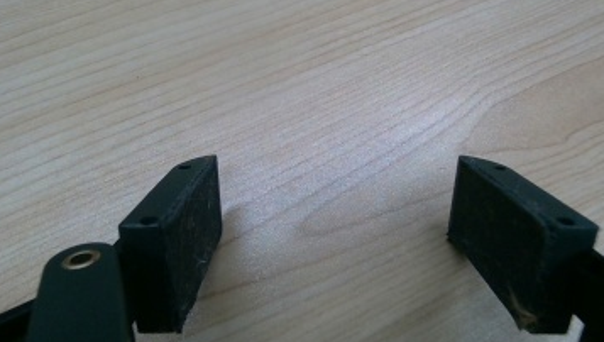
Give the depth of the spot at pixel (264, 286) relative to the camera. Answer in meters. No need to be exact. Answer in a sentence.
The spot at pixel (264, 286) sits 0.10 meters from the camera.

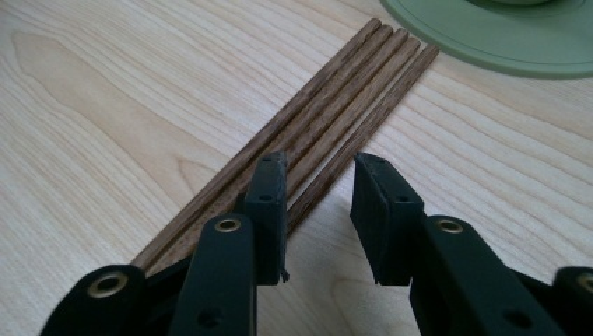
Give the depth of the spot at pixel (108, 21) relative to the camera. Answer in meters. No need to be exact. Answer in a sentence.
The spot at pixel (108, 21) sits 0.16 meters from the camera.

